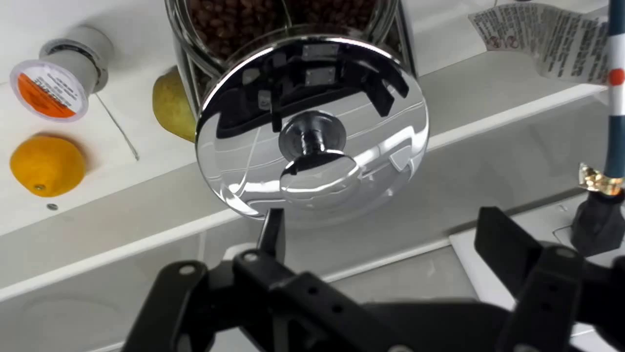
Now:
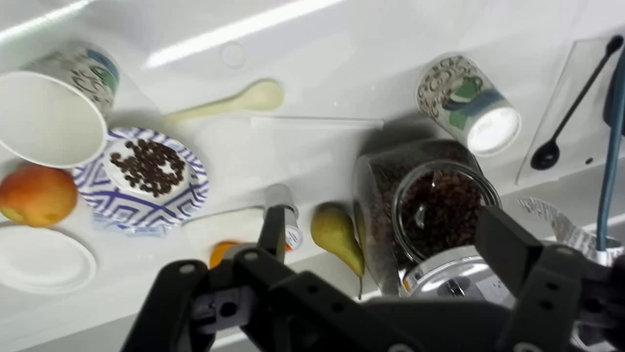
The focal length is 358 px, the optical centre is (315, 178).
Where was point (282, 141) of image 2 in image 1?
out of view
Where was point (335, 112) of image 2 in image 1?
out of view
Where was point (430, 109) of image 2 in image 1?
out of view
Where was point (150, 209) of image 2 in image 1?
out of view
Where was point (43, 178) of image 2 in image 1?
out of view
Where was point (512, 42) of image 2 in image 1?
out of view
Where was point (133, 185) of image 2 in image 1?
out of view
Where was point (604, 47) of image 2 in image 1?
out of view
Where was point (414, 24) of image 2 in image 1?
out of view
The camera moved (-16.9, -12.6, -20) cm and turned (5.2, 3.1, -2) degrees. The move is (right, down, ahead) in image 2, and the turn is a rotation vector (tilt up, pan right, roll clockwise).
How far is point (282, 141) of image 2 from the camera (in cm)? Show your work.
Same point in image 1: out of view, so can't triangulate
Estimated depth ≈ 48.0 cm
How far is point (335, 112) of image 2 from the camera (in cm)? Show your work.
Same point in image 1: out of view, so can't triangulate
Estimated depth ≈ 46.6 cm
